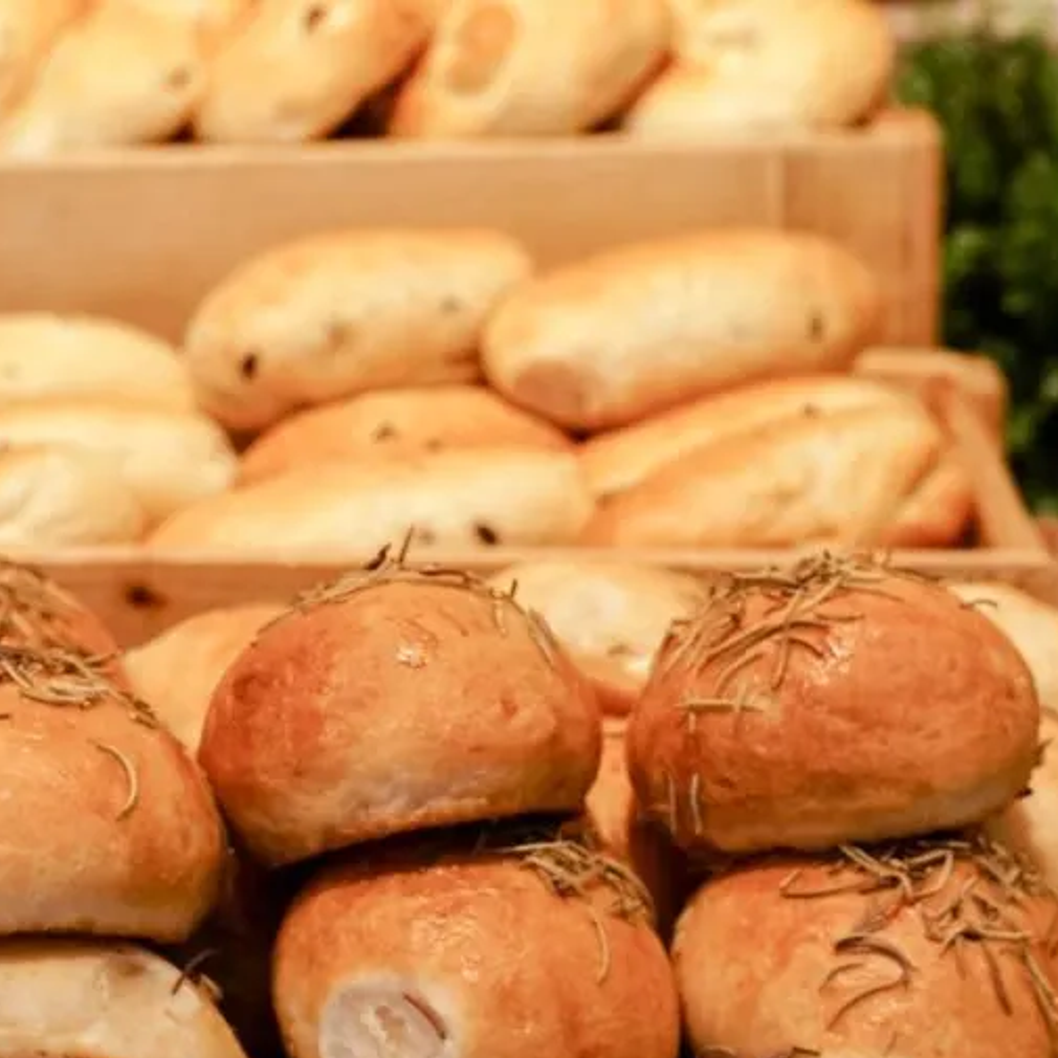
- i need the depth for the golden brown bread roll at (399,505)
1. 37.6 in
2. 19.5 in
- 1
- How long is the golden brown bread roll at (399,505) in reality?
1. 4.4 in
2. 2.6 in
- 1
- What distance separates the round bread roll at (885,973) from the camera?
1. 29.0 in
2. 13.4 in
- 1
